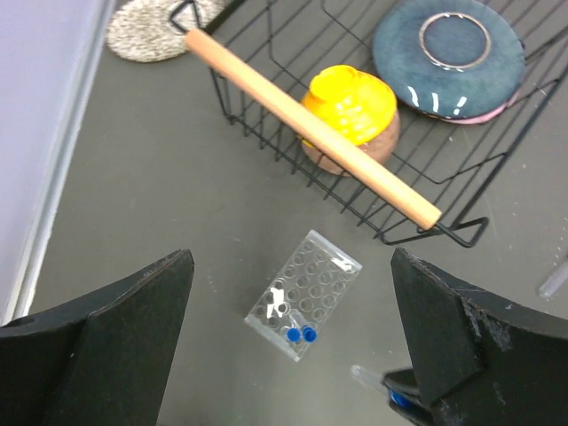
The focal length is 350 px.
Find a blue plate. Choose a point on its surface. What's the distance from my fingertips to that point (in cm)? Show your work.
Where the fingertips would meet: at (290, 258), depth ≈ 14.9 cm
Blue plate: at (450, 57), depth ≈ 45.6 cm
Forward = object depth - fingertip depth = 45.6 - 14.9 = 30.7 cm
Right of the fingertips ≈ 21.4 cm
Down from the fingertips ≈ -22.7 cm
Total distance = √(forward² + right² + down²) = √(30.7² + 21.4² + (-22.7)²) = 43.8 cm
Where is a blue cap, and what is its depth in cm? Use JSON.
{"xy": [293, 333], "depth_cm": 34.0}
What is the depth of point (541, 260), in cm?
46.4
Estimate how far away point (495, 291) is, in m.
0.449
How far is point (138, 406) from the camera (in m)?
0.099
